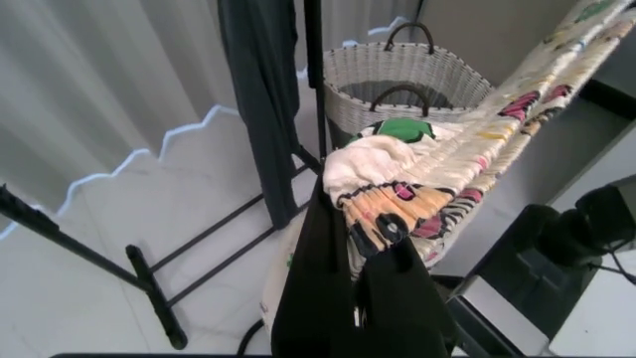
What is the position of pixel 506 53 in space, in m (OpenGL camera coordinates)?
(0.852, 0.575, -1.420)

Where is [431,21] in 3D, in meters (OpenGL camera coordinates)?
(0.583, 0.803, -1.595)

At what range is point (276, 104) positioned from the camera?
66.0 cm

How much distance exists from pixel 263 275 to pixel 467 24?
1.420 metres

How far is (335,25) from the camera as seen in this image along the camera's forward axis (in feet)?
4.987

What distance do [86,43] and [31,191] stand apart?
0.562 metres

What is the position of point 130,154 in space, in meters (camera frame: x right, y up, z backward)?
(-0.763, 0.113, -1.326)

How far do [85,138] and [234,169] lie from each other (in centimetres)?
53.6

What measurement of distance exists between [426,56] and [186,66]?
2.863 feet

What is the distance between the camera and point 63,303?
1.018 metres

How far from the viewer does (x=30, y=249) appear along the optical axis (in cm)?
113.0

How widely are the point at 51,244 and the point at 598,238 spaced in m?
1.514

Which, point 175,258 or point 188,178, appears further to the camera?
point 188,178

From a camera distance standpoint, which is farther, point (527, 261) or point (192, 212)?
point (192, 212)

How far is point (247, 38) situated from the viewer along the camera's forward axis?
1.683 ft

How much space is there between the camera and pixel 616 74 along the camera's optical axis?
4.482 ft

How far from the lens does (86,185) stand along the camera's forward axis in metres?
1.271

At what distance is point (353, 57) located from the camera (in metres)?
1.023

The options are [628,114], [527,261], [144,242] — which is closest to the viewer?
[527,261]

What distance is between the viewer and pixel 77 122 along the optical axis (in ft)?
3.642

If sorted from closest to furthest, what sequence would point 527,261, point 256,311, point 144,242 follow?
1. point 527,261
2. point 256,311
3. point 144,242

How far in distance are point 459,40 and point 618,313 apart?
4.089 feet

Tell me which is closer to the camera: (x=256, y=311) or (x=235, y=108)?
(x=256, y=311)
